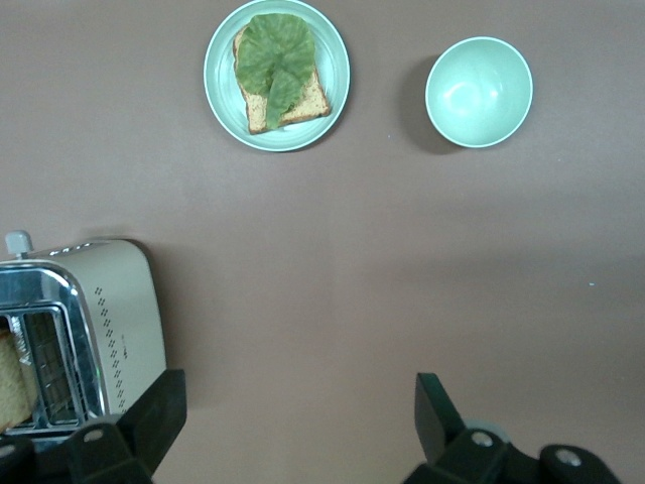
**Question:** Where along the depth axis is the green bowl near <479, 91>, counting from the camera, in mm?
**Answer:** 530 mm

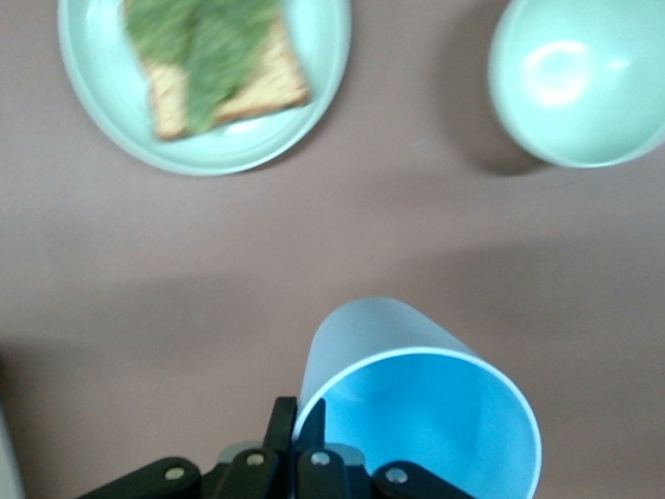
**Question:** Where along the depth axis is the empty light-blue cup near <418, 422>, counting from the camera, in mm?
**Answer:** 196 mm

